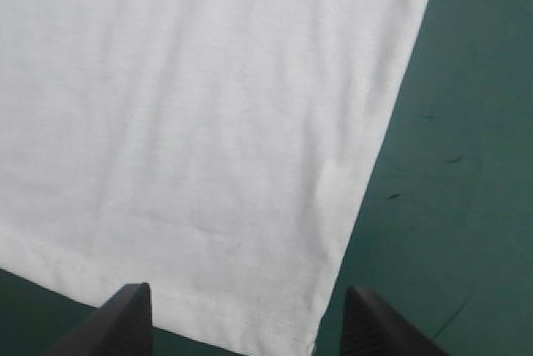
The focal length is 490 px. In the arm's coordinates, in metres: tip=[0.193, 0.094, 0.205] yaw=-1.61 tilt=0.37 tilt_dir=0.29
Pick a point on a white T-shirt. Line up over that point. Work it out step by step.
White T-shirt: at (172, 130)
Spot straight below the gripper: (273, 251)
Gap right in the picture ≈ -0.052 m
Gap up in the picture ≈ 0.060 m
Picture right, in the arm's axes = (cos(yaw), sin(yaw)) = (cos(-1.61), sin(-1.61)) = (-0.039, -0.999)
Picture up, in the arm's axes = (-sin(yaw), cos(yaw)) = (0.999, -0.039)
Move = gap right * picture right + gap up * picture up = -0.052 * (-0.039, -0.999) + 0.060 * (0.999, -0.039) = (0.062, 0.050) m
New position = tip + move = (0.193, 0.094) + (0.062, 0.050) = (0.255, 0.144) m
Length of the move = sqrt(0.062^2 + 0.050^2) = 0.080 m
Lined up before the move (within 0.02 m)? 0.080 >= 0.02, so no
